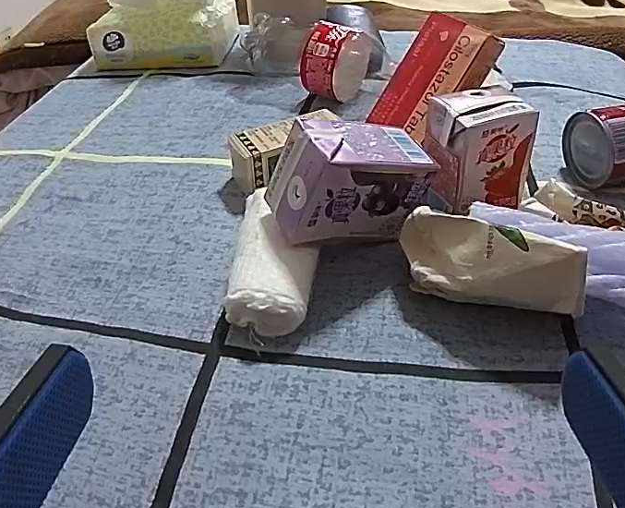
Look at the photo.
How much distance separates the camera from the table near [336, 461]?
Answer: Approx. 205 millimetres
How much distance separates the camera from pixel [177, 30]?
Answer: Approx. 492 millimetres
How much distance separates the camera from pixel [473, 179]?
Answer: Approx. 294 millimetres
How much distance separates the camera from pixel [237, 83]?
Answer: Approx. 478 millimetres
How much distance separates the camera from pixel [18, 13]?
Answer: Approx. 1465 millimetres
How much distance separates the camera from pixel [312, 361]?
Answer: Approx. 245 millimetres
